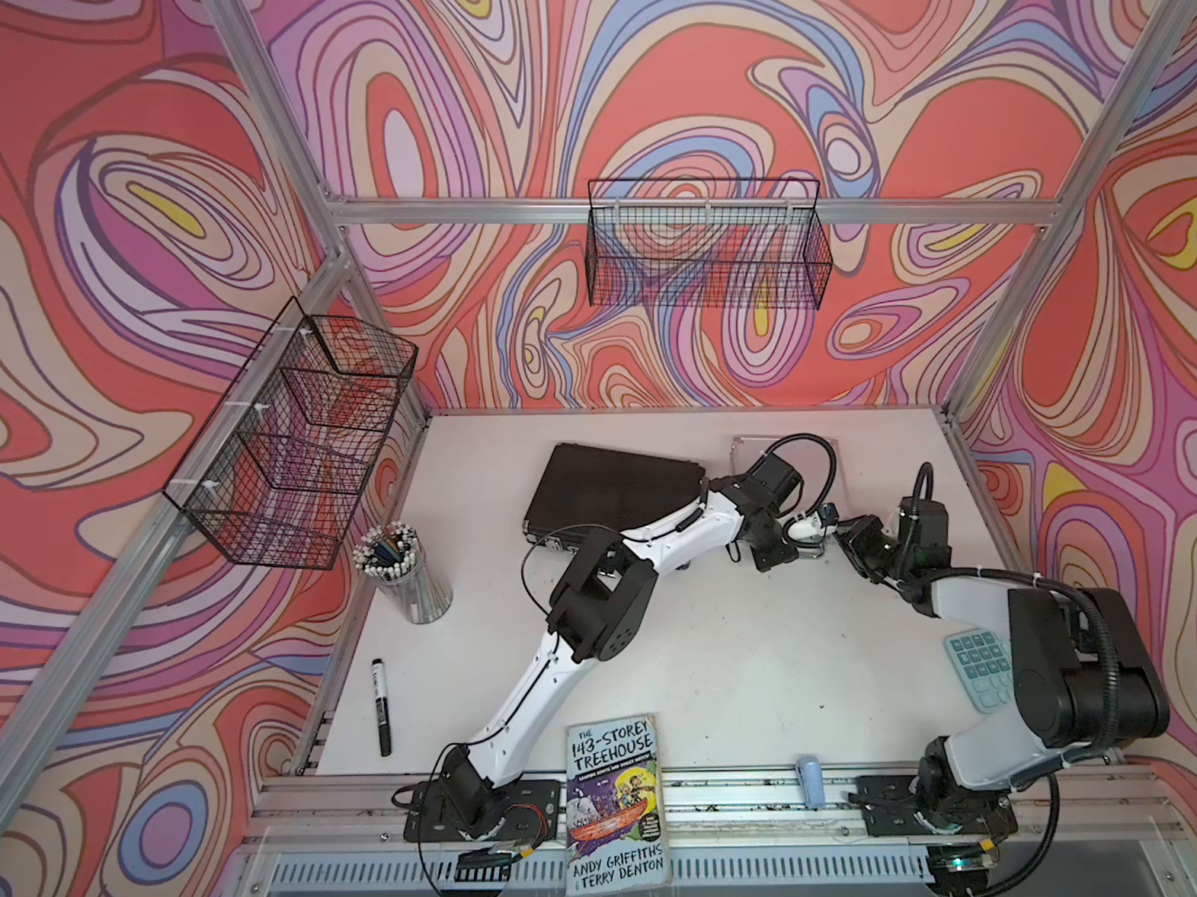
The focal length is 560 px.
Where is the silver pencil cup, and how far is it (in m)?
(399, 566), 0.790 m
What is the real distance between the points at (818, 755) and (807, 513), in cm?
34.3
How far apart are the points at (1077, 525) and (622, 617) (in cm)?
77.6
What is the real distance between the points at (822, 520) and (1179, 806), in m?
0.586
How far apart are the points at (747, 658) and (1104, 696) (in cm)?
51.7
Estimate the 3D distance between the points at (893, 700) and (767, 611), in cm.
22.5
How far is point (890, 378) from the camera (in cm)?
121.5
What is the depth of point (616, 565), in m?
0.639
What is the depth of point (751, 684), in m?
0.864
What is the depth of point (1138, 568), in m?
0.781
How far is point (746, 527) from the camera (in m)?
0.742
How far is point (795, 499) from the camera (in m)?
0.835
